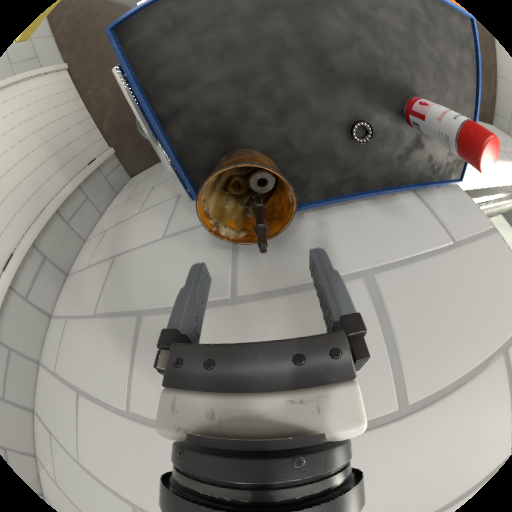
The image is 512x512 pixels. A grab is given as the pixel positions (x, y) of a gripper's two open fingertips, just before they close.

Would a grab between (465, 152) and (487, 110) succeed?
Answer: No

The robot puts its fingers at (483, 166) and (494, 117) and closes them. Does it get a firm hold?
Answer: No

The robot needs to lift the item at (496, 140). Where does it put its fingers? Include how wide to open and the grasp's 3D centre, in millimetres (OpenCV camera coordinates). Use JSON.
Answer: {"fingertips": [[465, 168], [482, 119]], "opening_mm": 84, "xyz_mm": [295, -151, 107]}

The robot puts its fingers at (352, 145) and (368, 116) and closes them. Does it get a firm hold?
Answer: Yes

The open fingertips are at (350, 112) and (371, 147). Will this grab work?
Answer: Yes

